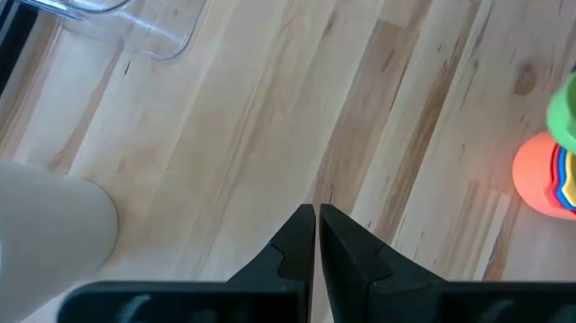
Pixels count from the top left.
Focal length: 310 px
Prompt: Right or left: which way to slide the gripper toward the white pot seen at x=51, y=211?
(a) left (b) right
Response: (a) left

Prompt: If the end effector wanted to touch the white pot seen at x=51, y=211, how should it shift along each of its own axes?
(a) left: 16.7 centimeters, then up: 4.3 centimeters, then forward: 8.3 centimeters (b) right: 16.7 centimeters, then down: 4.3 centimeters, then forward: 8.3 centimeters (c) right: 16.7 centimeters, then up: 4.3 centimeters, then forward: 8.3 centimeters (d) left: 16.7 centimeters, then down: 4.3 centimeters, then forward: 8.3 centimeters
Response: (d) left: 16.7 centimeters, then down: 4.3 centimeters, then forward: 8.3 centimeters

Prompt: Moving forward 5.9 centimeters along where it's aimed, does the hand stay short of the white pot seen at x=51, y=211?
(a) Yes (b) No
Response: (a) Yes

